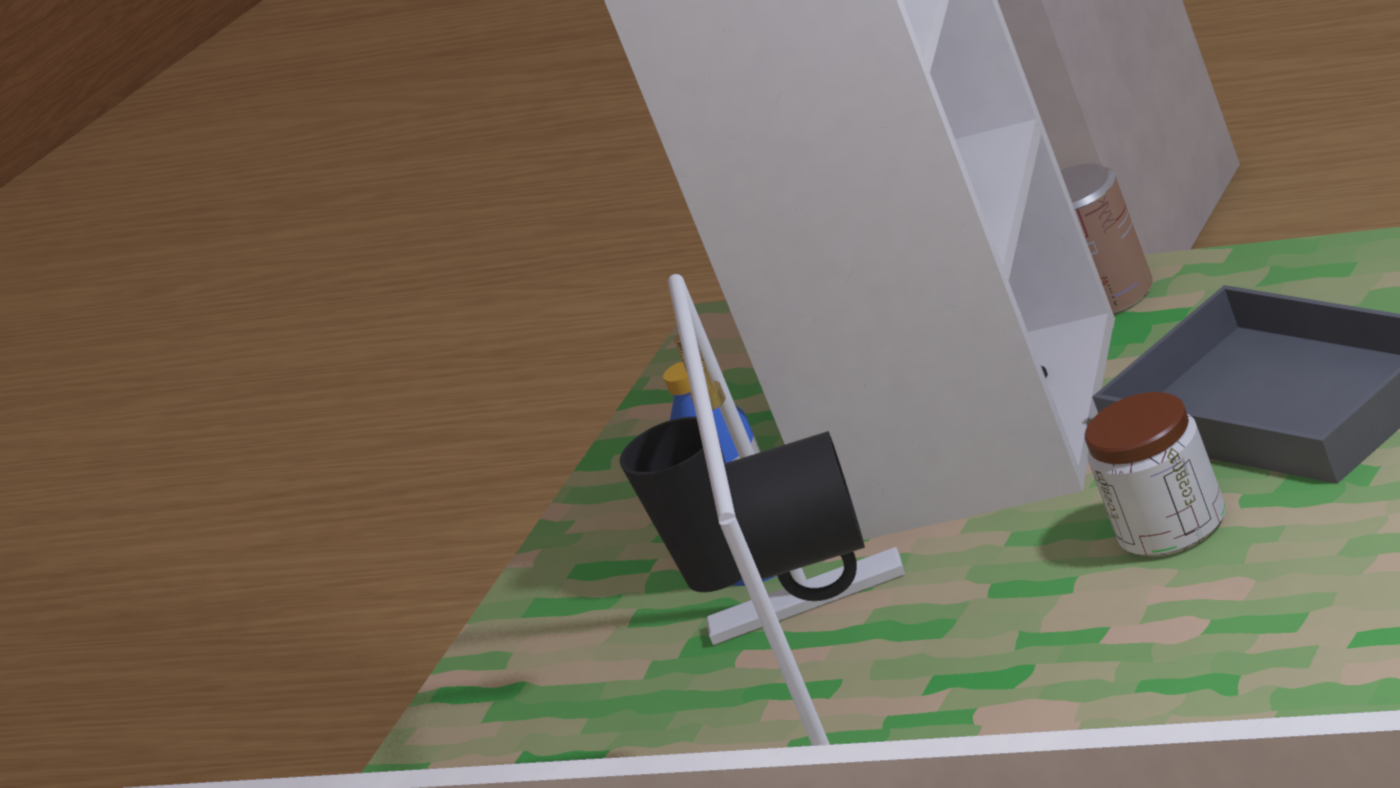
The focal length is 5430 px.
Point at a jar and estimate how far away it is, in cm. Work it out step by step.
Pixel: (1153, 474)
Edge pixels: (1125, 398), (1182, 550)
Size in the image = √((1182 - 1125)² + (550 - 398)²) = 162 px
Actual size ≈ 12.3 cm
Distance = focal length · actual size / size in the image = 5430 · 12.3 / 162 = 412.3 cm
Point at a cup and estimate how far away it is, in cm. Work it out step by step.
Pixel: (681, 501)
Edge pixels: (654, 426), (700, 591)
Size in the image = √((700 - 654)² + (591 - 426)²) = 171 px
Actual size ≈ 12.6 cm
Distance = focal length · actual size / size in the image = 5430 · 12.6 / 171 = 400.1 cm
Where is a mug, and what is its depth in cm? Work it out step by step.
Pixel: (796, 512)
Edge pixels: (746, 540), (853, 507)
Size in the image = √((853 - 746)² + (540 - 507)²) = 112 px
Actual size ≈ 7.9 cm
Distance = focal length · actual size / size in the image = 5430 · 7.9 / 112 = 383.0 cm
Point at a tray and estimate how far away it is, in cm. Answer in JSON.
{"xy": [1278, 380], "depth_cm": 428.6}
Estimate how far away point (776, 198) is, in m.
4.159
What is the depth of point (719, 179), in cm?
415.8
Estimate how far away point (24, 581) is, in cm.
618.9
